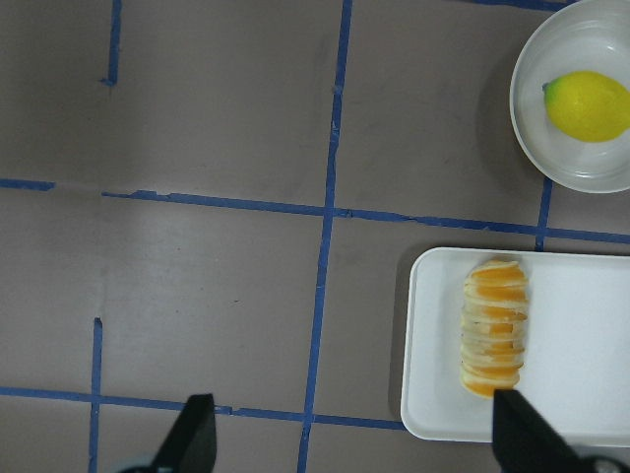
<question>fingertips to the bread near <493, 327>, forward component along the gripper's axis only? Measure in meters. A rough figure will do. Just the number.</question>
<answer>0.31</answer>
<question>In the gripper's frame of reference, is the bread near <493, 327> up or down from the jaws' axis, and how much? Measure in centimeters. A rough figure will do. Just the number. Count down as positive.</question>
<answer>+7</answer>
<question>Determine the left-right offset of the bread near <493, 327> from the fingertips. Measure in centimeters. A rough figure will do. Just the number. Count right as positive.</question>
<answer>+17</answer>
